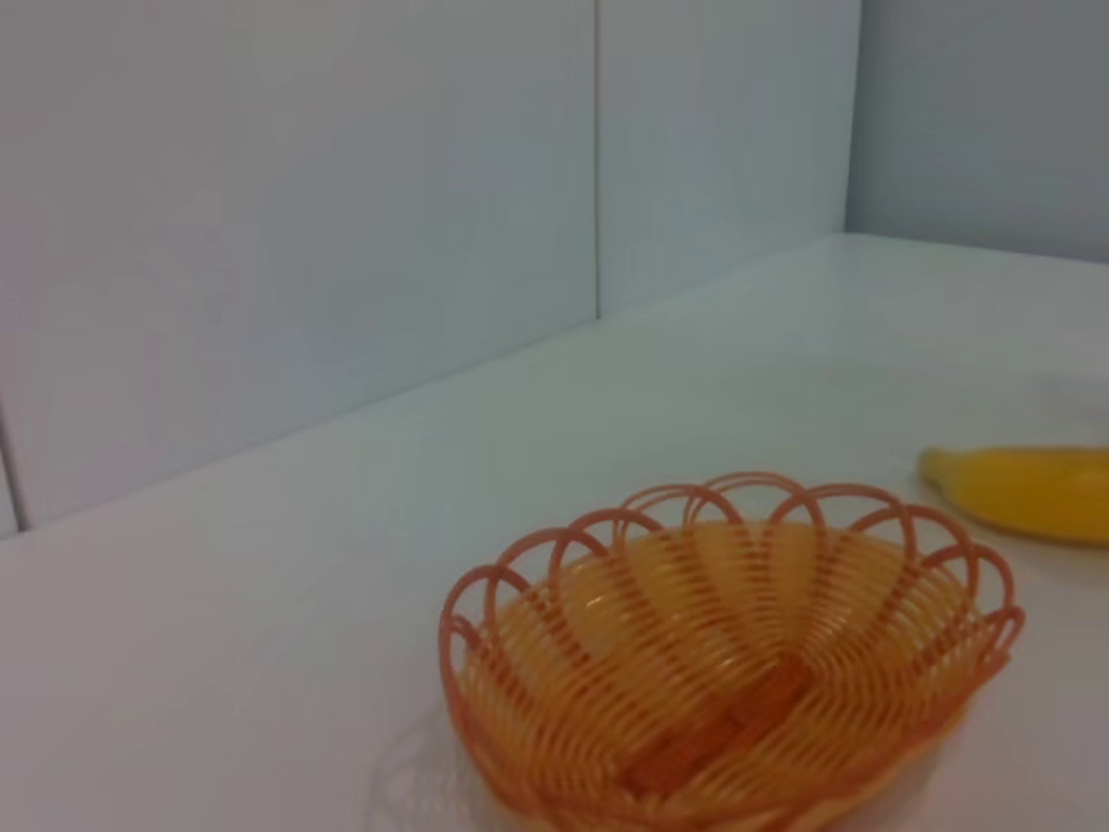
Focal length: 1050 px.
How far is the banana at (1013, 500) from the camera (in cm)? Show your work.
Actual size: about 3.4 cm
Edge pixels: (1013, 448), (1013, 533)
Size in pixels = 533 - 448 = 85 px
Depth = focal length * actual size / size in pixels = 1050 * 3.4 / 85 = 42.0 cm
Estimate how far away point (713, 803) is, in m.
0.274
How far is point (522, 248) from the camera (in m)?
0.629
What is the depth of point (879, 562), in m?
0.340
